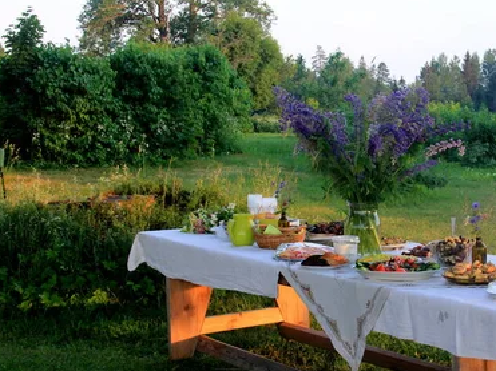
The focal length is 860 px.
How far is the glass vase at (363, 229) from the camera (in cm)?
382.2
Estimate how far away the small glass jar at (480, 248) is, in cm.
343.0
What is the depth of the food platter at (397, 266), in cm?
324.2
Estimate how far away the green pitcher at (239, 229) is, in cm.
419.5
